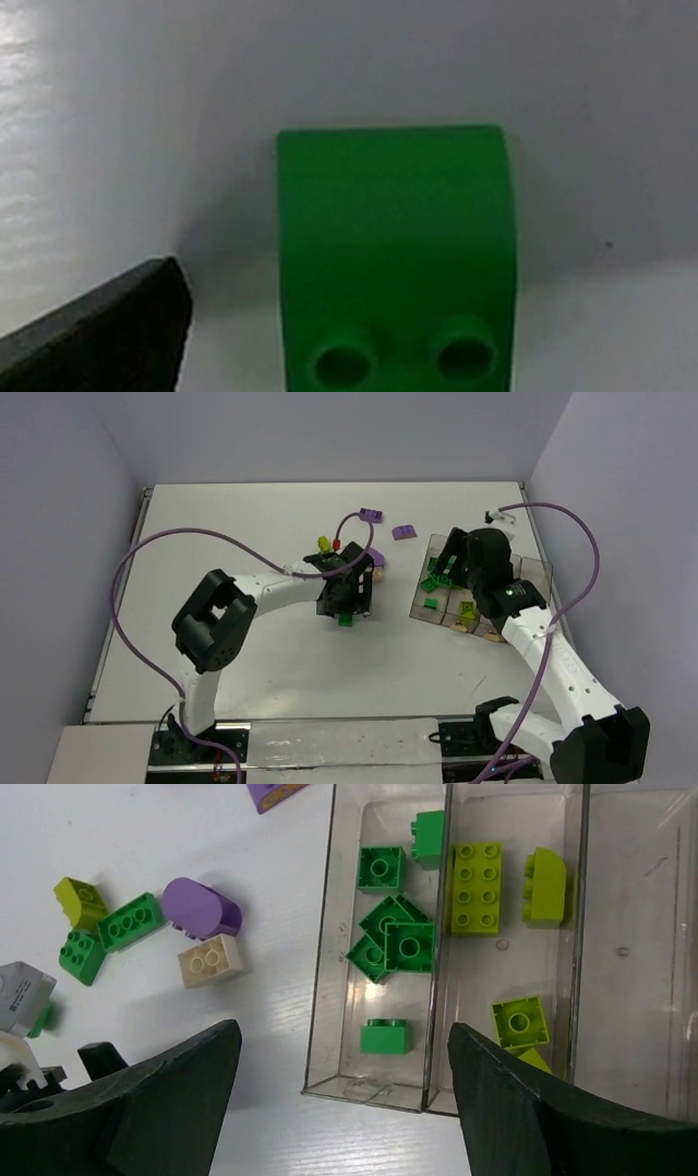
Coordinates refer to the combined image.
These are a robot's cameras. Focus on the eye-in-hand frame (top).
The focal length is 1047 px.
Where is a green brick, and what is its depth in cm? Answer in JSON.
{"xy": [393, 238], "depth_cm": 13.0}
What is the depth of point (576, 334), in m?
0.171
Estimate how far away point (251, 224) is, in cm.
15.2
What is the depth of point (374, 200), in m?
0.133
